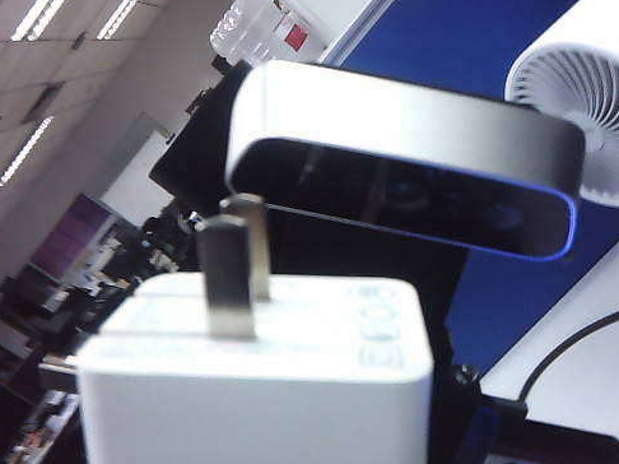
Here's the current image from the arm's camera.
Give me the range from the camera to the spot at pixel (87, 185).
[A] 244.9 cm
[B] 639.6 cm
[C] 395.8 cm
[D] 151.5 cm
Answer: [B] 639.6 cm
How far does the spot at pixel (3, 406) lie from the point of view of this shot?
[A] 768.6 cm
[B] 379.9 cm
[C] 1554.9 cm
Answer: [B] 379.9 cm
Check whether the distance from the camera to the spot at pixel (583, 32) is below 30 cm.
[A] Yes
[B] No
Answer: [B] No
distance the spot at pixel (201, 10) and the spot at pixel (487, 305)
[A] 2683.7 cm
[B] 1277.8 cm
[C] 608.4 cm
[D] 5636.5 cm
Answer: [C] 608.4 cm
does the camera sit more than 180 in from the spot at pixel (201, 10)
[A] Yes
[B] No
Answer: [A] Yes
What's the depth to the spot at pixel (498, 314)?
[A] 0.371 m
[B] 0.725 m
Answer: [B] 0.725 m
